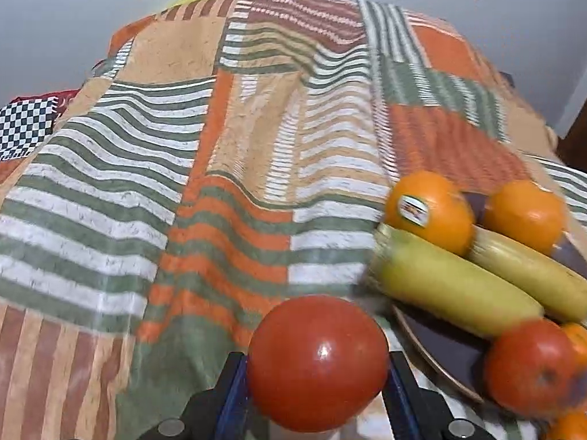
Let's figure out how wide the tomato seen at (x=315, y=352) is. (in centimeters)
Probably around 4.2 centimeters.

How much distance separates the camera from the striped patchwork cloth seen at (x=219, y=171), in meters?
About 0.226 meters.

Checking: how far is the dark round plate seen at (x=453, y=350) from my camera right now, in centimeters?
Around 18.6 centimeters.

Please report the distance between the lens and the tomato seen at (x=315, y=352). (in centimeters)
Depth: 9.5 centimeters.

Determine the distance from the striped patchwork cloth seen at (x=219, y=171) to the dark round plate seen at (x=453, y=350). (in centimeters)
~18.6 centimeters

